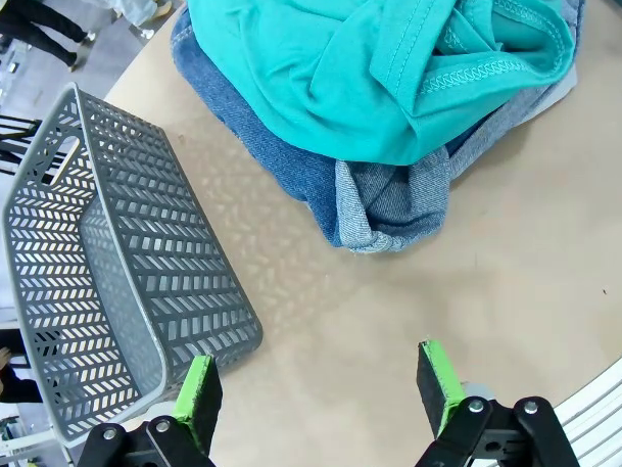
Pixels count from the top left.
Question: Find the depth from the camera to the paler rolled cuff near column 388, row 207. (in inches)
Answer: 8

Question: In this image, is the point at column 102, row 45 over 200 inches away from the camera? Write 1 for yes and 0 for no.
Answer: 0

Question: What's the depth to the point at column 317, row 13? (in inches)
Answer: 7

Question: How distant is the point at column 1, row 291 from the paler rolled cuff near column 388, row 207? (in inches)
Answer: 150

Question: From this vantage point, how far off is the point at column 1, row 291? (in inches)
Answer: 101

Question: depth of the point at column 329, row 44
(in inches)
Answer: 7

